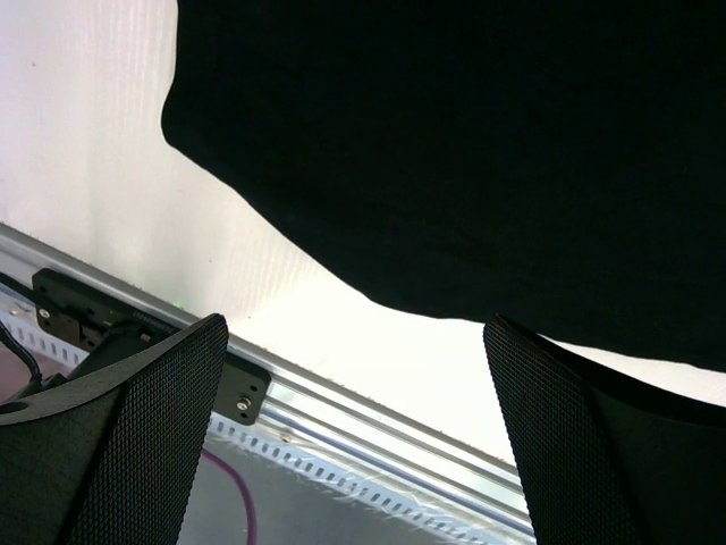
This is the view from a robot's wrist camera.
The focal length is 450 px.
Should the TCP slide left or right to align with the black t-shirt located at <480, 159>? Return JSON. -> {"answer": "right"}
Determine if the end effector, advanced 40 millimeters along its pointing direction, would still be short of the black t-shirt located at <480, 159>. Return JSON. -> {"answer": true}
